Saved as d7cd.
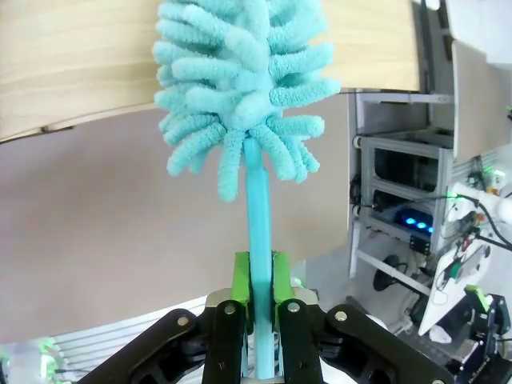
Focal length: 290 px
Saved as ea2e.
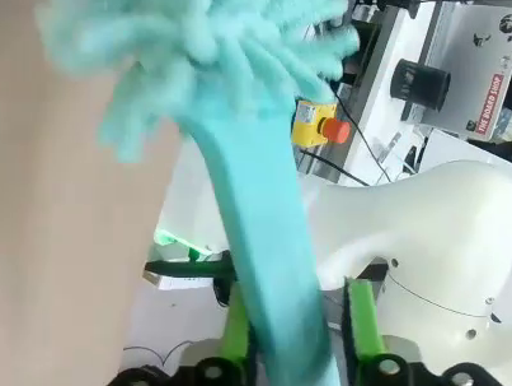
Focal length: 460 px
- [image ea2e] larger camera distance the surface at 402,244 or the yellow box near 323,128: the yellow box near 323,128
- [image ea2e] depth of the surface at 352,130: 805 millimeters
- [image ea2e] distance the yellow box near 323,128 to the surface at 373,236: 366 millimeters
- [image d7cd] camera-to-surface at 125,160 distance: 475 millimeters
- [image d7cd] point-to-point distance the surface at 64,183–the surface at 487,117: 1879 millimeters
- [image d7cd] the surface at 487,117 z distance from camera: 1228 millimeters
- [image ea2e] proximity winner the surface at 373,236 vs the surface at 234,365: the surface at 234,365
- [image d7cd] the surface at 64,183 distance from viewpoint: 431 millimeters
